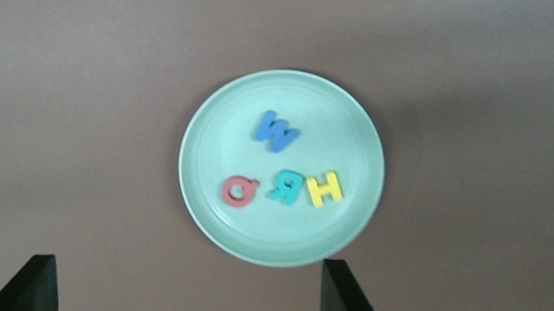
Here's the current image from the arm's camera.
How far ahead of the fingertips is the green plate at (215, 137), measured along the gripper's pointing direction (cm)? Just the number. 30.0
